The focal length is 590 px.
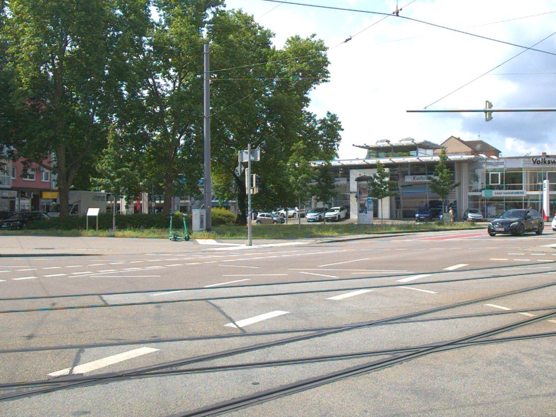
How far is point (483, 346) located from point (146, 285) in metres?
7.94

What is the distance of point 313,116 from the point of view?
54.4 meters

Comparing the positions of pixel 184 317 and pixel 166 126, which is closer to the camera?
pixel 184 317

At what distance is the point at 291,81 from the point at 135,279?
4134 cm

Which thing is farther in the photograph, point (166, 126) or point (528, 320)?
point (166, 126)

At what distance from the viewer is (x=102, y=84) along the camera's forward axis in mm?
40943

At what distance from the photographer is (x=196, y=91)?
43.3 metres

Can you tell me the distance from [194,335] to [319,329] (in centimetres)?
157

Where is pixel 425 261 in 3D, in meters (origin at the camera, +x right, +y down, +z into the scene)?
(4.16, 1.43, 16.61)

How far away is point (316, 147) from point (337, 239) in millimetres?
22099

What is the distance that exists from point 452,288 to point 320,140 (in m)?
42.2

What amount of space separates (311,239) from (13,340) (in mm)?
24954

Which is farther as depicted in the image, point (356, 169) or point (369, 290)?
point (356, 169)

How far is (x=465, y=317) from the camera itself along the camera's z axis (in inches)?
324

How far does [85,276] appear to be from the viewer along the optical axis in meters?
14.1

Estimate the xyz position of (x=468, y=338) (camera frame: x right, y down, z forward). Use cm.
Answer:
(225, 147, 693)

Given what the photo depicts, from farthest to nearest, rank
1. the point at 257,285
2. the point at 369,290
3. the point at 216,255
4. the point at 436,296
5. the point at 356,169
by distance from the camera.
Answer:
the point at 356,169, the point at 216,255, the point at 257,285, the point at 369,290, the point at 436,296

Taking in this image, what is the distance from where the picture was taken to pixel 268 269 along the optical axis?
15.3 m

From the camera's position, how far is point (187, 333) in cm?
746

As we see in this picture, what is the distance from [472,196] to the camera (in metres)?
74.5

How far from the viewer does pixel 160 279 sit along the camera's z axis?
43.9ft

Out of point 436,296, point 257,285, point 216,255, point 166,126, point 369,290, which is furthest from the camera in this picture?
point 166,126

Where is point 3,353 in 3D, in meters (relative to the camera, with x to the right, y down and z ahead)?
(-3.00, 1.51, 6.63)
